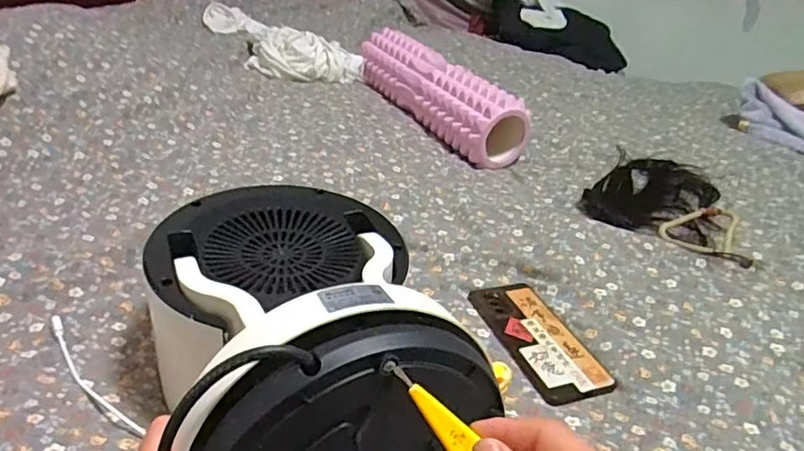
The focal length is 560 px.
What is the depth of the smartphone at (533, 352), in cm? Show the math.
Opposite edges: (487, 287), (589, 398)
Physical size parallel to the image plane: about 15.3 cm
Apparent size = sqrt((589 - 487)^2 + (398 - 287)^2) = 151 px
Distance = focal length * physical size / apparent size = 560 * 15.3 / 151 = 56.7 cm
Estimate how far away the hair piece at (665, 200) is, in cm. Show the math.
Opposite edges: (577, 203), (754, 260)
Physical size parallel to the image plane: about 28.3 cm
Apparent size = sqrt((754 - 577)^2 + (260 - 203)^2) = 186 px
Distance = focal length * physical size / apparent size = 560 * 28.3 / 186 = 85.2 cm
